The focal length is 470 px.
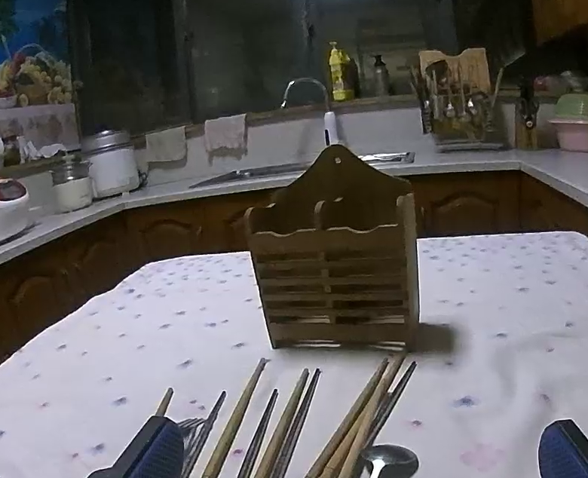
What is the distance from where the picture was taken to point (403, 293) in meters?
0.389

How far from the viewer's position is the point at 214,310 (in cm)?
57.5

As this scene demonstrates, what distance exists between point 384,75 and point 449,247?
1.450m

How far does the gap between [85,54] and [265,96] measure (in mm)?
1157

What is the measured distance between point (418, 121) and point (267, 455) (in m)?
1.786

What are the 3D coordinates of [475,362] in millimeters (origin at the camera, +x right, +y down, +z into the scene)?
(150, 102, 356)

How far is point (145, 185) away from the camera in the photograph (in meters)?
2.233

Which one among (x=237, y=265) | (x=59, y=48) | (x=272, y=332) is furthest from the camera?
(x=59, y=48)

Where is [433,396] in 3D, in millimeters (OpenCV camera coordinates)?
(103, 117, 322)

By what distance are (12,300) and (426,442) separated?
1.249 metres

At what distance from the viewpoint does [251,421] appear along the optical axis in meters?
0.331

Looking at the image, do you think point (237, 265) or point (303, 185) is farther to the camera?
point (237, 265)

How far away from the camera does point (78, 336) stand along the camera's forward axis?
551 mm

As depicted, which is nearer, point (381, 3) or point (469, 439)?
point (469, 439)

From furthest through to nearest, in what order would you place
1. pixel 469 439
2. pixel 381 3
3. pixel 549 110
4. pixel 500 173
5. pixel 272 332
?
pixel 381 3 > pixel 549 110 > pixel 500 173 > pixel 272 332 > pixel 469 439

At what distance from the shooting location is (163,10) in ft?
7.328

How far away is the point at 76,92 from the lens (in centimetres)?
236.8

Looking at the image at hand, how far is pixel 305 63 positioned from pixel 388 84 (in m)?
0.417

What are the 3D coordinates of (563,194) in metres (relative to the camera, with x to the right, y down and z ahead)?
(0.591, -0.112, 0.908)

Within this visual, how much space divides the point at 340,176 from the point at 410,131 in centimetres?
154.6

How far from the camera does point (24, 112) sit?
1979 millimetres

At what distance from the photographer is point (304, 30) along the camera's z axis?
206.8 centimetres
